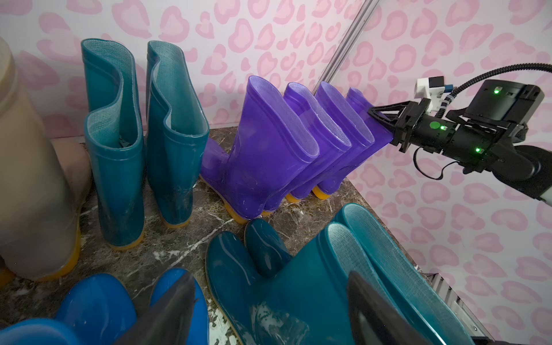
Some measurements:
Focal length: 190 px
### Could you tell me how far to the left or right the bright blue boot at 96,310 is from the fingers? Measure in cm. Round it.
23 cm left

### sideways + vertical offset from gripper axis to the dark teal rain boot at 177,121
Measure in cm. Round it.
9 cm left and 4 cm up

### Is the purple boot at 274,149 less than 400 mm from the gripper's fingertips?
yes

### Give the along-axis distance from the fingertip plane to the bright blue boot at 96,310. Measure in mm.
89 mm

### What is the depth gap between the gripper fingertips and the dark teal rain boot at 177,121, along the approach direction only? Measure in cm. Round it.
14 cm

